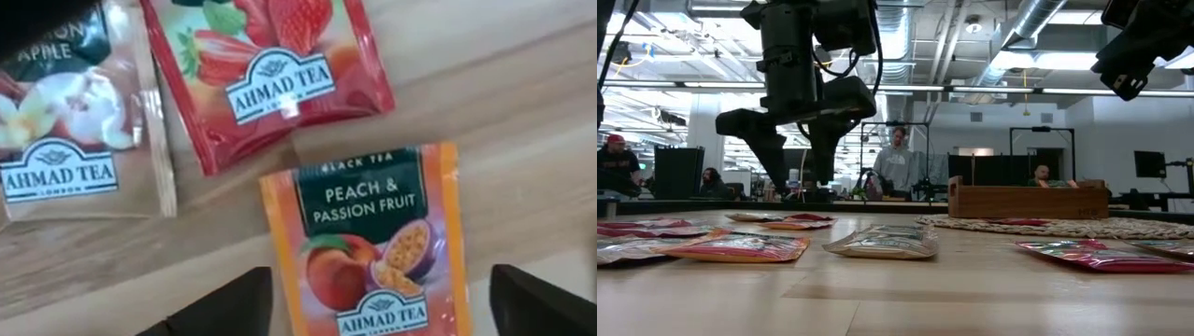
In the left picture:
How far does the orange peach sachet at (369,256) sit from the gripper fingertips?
4.3 cm
